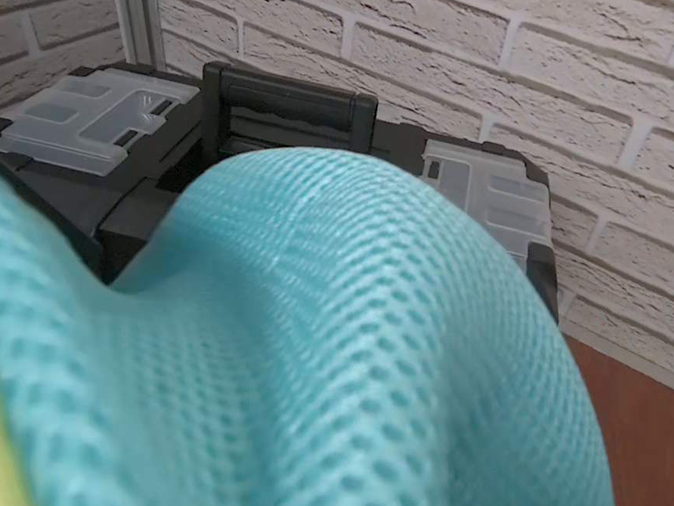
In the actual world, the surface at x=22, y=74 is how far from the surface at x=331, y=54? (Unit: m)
0.352 metres.
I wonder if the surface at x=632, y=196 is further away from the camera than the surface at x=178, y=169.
Yes.
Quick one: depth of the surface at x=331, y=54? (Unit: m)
0.575 metres.
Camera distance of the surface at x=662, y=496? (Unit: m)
0.397 metres.
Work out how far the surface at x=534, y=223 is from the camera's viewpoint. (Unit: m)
0.341 metres.
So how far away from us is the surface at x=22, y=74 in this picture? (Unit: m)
0.639 metres.
